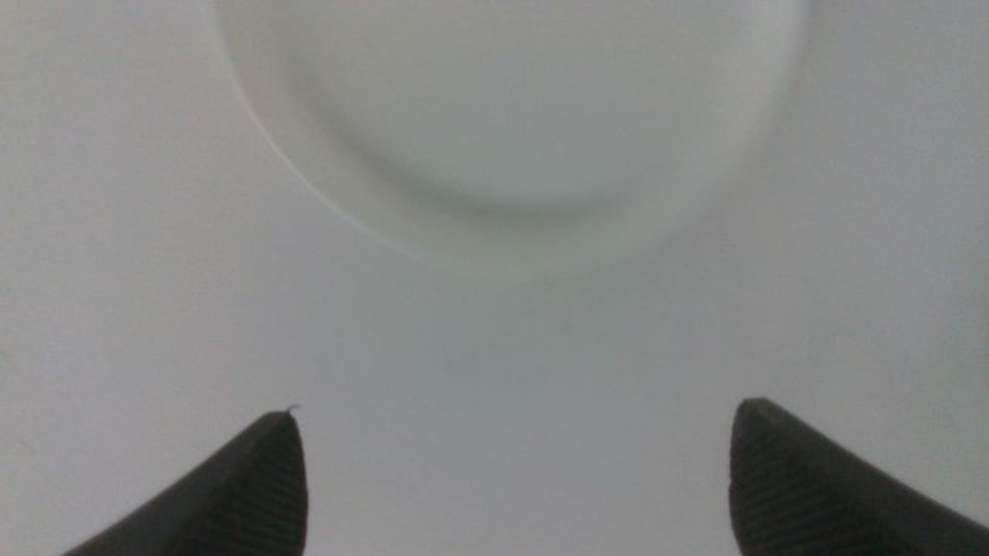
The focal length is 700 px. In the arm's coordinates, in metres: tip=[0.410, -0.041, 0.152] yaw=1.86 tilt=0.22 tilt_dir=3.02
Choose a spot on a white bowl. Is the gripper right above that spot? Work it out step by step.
White bowl: at (510, 115)
Spot straight below the gripper: (473, 302)
Gap right in the picture ≈ 0.016 m
Gap up in the picture ≈ 0.066 m
Picture right, in the arm's axes = (cos(yaw), sin(yaw)) = (cos(1.86), sin(1.86)) = (-0.285, 0.958)
Picture up, in the arm's axes = (-sin(yaw), cos(yaw)) = (-0.958, -0.285)
Move = gap right · picture right + gap up · picture up = 0.016 · (-0.285, 0.958) + 0.066 · (-0.958, -0.285) = (-0.068, -0.003) m
Goal = tip + move = (0.410, -0.041) + (-0.068, -0.003) = (0.342, -0.044) m
Distance to move = √((-0.068)² + (-0.003)²) = 0.068 m
Lined up (within 0.02 m)? 0.068 ≥ 0.02, so no
